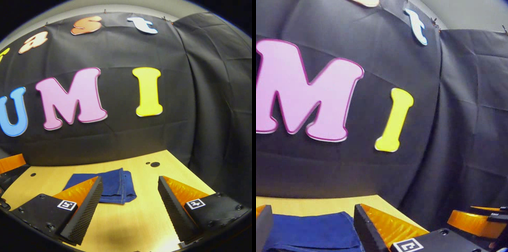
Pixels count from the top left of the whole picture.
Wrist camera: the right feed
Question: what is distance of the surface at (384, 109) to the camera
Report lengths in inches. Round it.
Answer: 23 inches

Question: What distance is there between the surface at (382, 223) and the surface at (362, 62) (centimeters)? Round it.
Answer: 49 centimeters

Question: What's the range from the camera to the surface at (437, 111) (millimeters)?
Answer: 849 millimeters

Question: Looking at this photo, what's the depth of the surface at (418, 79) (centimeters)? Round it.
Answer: 70 centimeters

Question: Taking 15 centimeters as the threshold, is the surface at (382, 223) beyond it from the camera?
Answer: no

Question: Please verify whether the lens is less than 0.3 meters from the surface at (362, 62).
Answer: no

